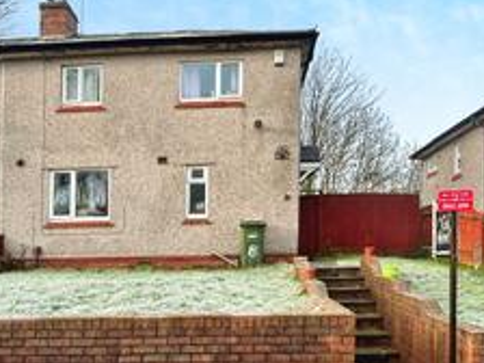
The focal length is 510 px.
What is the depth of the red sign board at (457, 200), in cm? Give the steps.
Edges: (436, 200), (474, 200)
Physical size ~ 35.5 cm
Apparent size = 474 - 436 = 38 px
Depth = focal length * physical size / apparent size = 510 * 35.5 / 38 = 476.4 cm
